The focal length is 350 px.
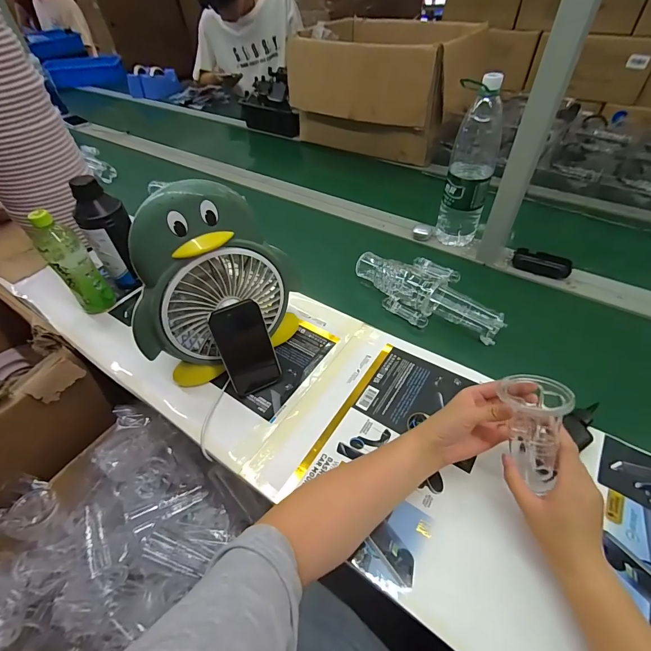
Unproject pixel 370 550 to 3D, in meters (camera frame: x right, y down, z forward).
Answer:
(0.053, 0.264, 0.411)

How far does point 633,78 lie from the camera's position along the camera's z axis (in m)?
1.399

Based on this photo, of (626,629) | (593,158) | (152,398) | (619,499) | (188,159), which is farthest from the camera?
(188,159)

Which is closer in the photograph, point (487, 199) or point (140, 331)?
point (140, 331)

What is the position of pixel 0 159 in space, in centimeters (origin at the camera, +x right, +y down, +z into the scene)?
(-64.4, -32.9, 69.3)

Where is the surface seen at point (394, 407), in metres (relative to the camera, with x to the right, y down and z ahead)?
(0.107, 0.126, 0.536)

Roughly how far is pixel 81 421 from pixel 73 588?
33.7 centimetres

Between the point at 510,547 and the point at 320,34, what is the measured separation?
4.689 feet

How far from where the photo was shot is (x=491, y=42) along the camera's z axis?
1.406m

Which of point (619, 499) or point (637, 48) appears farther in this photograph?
point (637, 48)

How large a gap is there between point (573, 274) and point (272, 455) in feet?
2.318

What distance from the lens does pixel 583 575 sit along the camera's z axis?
0.340m

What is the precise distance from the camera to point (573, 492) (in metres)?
0.354

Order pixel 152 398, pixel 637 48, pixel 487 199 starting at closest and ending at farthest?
pixel 152 398 → pixel 487 199 → pixel 637 48

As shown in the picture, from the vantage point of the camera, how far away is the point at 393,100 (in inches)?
38.85

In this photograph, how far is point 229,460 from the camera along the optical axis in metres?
0.488

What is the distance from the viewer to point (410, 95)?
97.3 cm

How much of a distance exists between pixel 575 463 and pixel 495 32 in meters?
1.707

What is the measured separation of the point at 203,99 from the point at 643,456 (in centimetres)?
193.6

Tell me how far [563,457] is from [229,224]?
0.480m

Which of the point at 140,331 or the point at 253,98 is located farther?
the point at 253,98

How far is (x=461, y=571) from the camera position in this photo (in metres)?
0.401

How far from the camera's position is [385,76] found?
950mm
